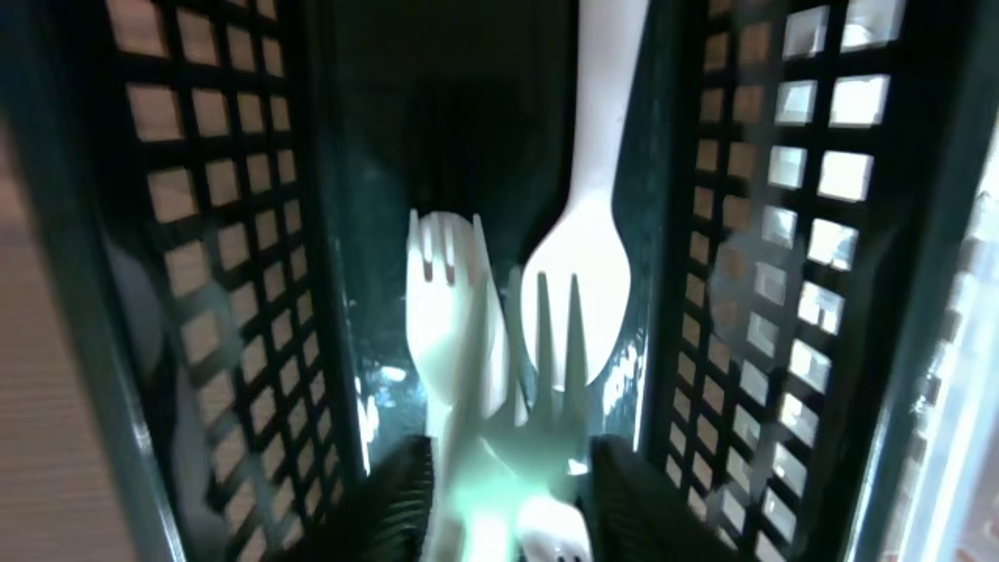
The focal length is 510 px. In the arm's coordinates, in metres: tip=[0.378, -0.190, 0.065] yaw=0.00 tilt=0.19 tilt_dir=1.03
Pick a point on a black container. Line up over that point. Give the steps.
Black container: at (345, 92)
Going straight down, the gripper lands at: (479, 325)
Error right in the image ≈ -0.036 m
Error up in the image ≈ 0.070 m
Image right, in the arm's axes = (cos(yaw), sin(yaw)) = (cos(0.00), sin(0.00)) = (1.000, 0.000)
Image up, in the arm's axes = (-sin(yaw), cos(yaw)) = (0.000, 1.000)
Move = error right × image right + error up × image up = -0.036 × (1.000, 0.000) + 0.070 × (0.000, 1.000) = (-0.036, 0.070) m
Goal = tip + move = (0.378, -0.190) + (-0.036, 0.070) = (0.342, -0.120) m
Distance to move = √((-0.036)² + 0.070²) = 0.079 m
Lined up already (within 0.02 m)? 0.079 ≥ 0.02, so no
